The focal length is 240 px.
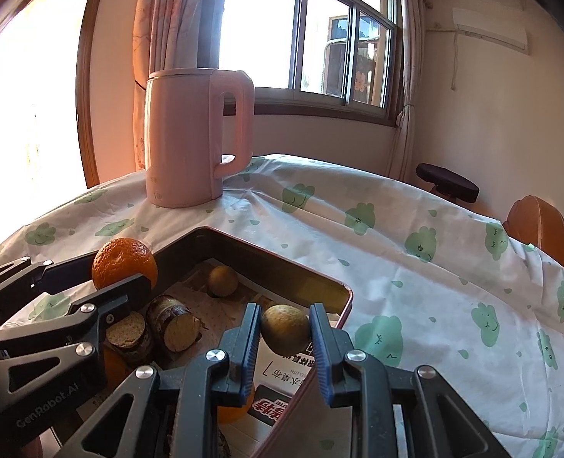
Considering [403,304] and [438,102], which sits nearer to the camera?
[403,304]

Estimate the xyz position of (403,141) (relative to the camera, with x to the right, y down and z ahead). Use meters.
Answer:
(1.124, -0.836, 1.890)

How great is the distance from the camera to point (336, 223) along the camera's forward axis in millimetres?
300

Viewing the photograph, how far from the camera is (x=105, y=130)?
2.331 feet

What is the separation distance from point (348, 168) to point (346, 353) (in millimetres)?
325

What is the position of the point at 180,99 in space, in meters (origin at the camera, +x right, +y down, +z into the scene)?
(-0.141, -0.185, 0.276)

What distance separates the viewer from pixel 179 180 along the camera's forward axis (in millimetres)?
329

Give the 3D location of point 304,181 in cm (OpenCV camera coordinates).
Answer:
(3.4, -7.3, 35.7)

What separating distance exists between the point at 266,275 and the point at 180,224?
0.167 meters

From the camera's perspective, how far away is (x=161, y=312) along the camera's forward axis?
139 mm

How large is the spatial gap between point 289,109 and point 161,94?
1105 mm

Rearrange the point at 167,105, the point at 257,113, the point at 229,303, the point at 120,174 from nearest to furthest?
the point at 229,303 < the point at 167,105 < the point at 120,174 < the point at 257,113

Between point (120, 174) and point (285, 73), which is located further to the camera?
point (285, 73)

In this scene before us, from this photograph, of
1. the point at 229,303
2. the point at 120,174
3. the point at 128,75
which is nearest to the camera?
the point at 229,303

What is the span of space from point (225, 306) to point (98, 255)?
11.1cm

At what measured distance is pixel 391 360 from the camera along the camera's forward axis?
146mm

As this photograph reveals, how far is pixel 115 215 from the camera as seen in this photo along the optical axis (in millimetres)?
316

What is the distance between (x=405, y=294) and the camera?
21.0 cm

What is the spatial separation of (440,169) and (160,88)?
2.193 m

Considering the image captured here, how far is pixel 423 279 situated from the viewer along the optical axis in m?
0.232

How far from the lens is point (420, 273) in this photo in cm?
23.9

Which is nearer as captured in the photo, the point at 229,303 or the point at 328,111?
the point at 229,303

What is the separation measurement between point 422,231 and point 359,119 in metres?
1.627
